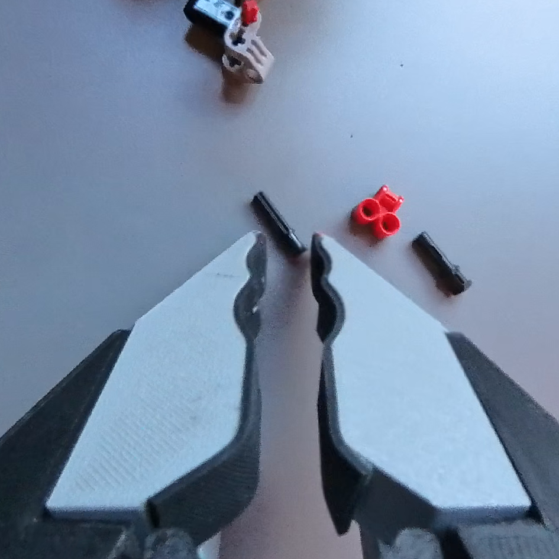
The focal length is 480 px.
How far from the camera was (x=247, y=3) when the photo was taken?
0.14m

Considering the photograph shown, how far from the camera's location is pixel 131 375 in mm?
85

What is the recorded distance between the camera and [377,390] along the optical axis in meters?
0.08

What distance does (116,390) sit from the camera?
8.2 centimetres

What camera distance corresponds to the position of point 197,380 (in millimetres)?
84

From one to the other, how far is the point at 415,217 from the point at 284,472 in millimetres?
96

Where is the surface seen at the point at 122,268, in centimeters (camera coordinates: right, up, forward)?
(-4.8, 0.3, 14.6)

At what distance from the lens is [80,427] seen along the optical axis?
0.246 feet

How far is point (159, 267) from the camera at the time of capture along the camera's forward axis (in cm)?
14.8

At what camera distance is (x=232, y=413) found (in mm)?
77

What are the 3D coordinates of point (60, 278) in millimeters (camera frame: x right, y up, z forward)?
(-65, 0, 143)

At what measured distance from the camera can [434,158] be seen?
169 mm

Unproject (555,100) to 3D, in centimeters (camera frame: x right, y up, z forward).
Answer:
(10.5, 6.8, 18.0)
